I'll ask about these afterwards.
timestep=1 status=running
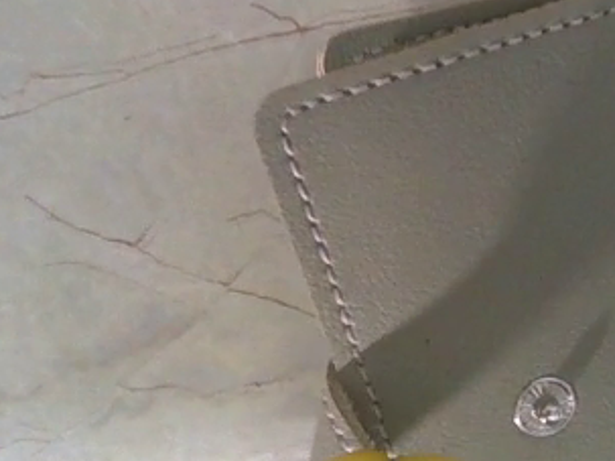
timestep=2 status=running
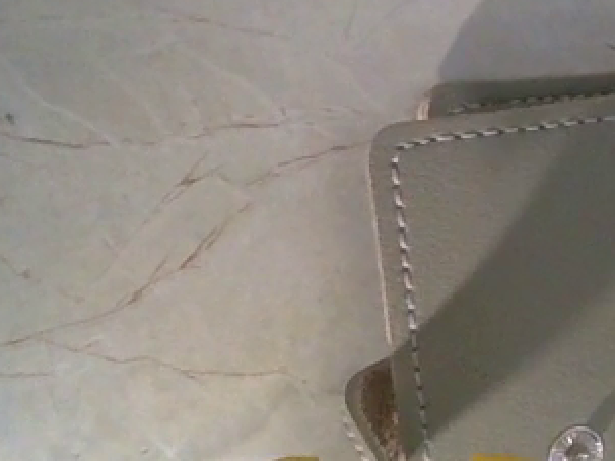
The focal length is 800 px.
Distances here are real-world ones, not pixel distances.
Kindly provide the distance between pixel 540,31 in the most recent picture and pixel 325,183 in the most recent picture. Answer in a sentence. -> I'd say 0.043 m.
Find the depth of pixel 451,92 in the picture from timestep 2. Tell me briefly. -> Maybe 0.123 m.
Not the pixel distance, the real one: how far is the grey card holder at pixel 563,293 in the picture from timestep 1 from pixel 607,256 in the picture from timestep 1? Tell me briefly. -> About 0.008 m, straight-line.
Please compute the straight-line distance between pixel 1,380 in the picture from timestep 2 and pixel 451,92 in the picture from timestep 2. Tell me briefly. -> Close to 0.078 m.
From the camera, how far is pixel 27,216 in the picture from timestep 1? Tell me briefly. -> About 0.117 m.
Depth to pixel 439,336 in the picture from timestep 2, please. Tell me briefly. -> Roughly 0.110 m from the viewpoint.
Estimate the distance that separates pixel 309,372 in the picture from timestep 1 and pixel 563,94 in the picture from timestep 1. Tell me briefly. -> Estimated: 0.058 m.
